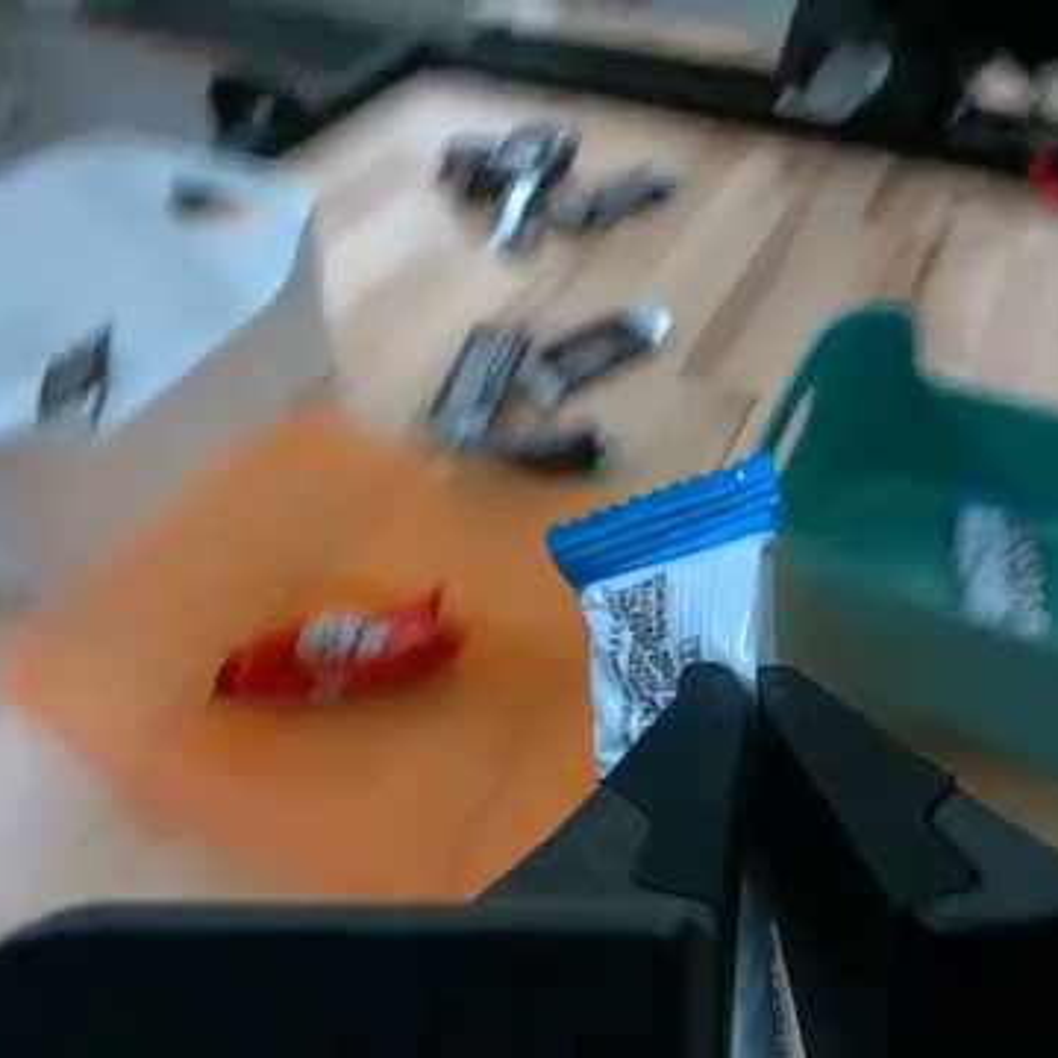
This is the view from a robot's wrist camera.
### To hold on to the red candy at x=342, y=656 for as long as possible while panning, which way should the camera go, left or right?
Left.

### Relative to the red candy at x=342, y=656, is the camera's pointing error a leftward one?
No.

